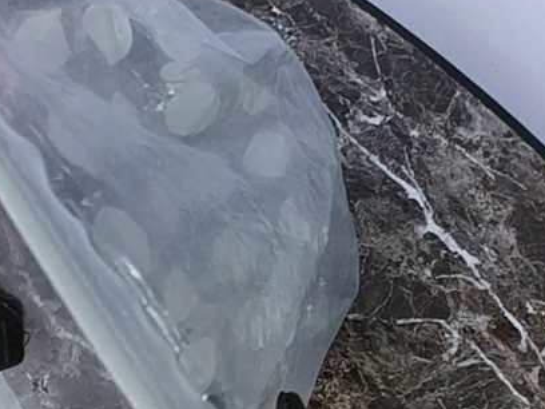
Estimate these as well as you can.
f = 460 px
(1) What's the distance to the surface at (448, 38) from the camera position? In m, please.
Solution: 0.402 meters
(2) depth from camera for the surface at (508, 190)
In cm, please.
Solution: 37.0 centimeters
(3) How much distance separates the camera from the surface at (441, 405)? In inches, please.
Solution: 11.8 inches
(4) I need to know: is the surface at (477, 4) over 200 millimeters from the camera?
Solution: Yes
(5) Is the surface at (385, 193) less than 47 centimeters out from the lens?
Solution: Yes
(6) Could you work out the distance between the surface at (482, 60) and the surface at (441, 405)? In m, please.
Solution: 0.311 meters
